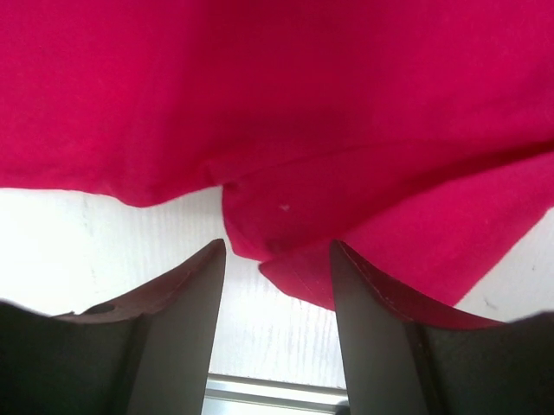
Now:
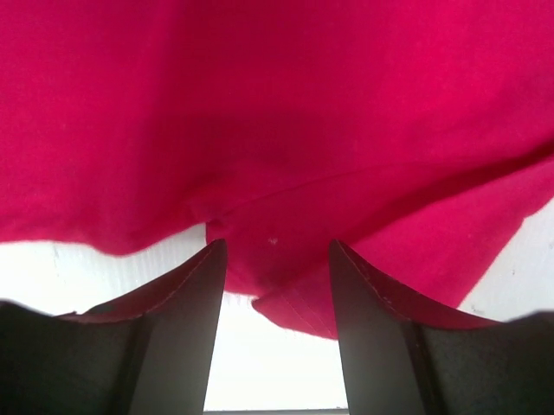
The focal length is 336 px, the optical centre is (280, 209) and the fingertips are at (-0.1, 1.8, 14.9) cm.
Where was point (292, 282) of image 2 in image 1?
[299, 249]
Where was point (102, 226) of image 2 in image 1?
[127, 179]
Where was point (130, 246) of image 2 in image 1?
[151, 200]
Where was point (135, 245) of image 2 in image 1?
[156, 199]
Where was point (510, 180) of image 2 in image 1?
[533, 163]
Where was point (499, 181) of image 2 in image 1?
[522, 163]
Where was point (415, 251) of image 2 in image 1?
[428, 231]
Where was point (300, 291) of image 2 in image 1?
[307, 260]
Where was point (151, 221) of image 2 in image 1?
[172, 178]
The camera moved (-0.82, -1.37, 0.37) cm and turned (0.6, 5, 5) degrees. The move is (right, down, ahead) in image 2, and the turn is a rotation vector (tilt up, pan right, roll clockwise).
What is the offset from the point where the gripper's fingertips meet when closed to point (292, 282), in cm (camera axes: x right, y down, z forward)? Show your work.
Match in image 1: (299, 249)
Lens distortion: small
Corrected for the turn = (299, 249) rotated by (-0.6, -5, -5) degrees = (273, 252)
Shift in y = 252 - 282 = -30 px
Pixels from centre = 252 - 209 = 43 px
Depth = (focal length · move down - pixels from centre · move ahead) / shift = (336 · (-1.37) - 43 · 0.37) / (-30) = (-460.32 - 15.91) / (-30) = -476.23 / (-30) = 15.9 cm
Right of the camera = (x - centre x) · depth / focal length = (292 - 280) · 15.9 / 336 = 0.6 cm
Down from the camera = (y - centre y) · depth / focal length = (282 - 209) · 15.9 / 336 = 3.5 cm
Offset = (right, down, depth) - fingertips = (0.6, 3.5, 15.9) - (-0.1, 1.8, 14.9) = (0.7, 1.7, 1.0) cm
Between the fingers? no
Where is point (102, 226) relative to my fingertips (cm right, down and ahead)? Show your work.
Match in image 1: (127, 179)
Lens distortion: small
Corrected for the turn = (127, 179) rotated by (-0.6, -5, -5) degrees = (88, 197)
Shift in y = 197 - 226 = -29 px
Pixels from centre = 197 - 209 = -12 px
Depth = (focal length · move down - pixels from centre · move ahead) / shift = (336 · (-1.37) - (-12) · 0.37) / (-29) = (-460.32 - (-4.44)) / (-29) = -455.88 / (-29) = 15.7 cm
Right of the camera ≈ -8.5 cm
Down from the camera ≈ 0.8 cm
Offset = (right, down, depth) - fingertips = (-8.5, 0.8, 15.7) - (-0.1, 1.8, 14.9) = (-8.4, -1.0, 0.8) cm
Between the fingers? no
